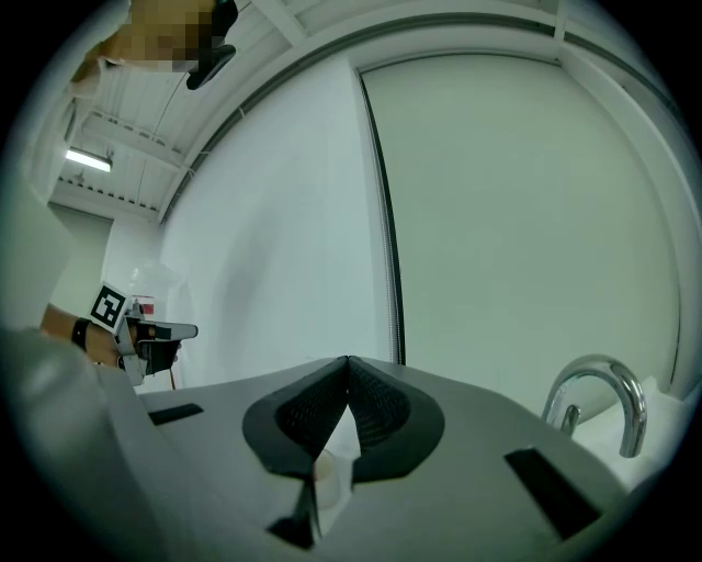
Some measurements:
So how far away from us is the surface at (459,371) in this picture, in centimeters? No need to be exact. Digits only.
31

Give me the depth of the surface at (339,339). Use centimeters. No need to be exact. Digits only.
29

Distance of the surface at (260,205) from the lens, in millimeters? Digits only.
457

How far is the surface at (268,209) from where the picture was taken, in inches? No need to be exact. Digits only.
17

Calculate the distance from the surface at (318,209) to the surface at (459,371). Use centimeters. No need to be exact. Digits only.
49

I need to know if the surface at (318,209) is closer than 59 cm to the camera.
yes

